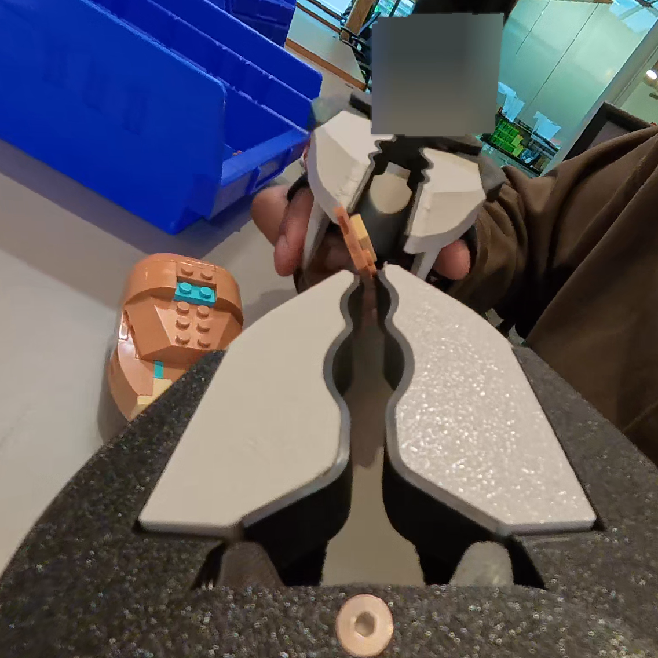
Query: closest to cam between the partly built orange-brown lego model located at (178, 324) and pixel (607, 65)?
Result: The partly built orange-brown lego model located at (178, 324) is nearer.
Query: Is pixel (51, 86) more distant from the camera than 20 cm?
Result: Yes
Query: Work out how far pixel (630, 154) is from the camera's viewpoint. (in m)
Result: It's about 0.368 m away.
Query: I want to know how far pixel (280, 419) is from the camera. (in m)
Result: It's roughly 0.081 m from the lens.
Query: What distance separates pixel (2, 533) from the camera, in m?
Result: Roughly 0.151 m.
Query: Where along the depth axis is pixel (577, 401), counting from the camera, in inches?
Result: Looks like 3.1 in.
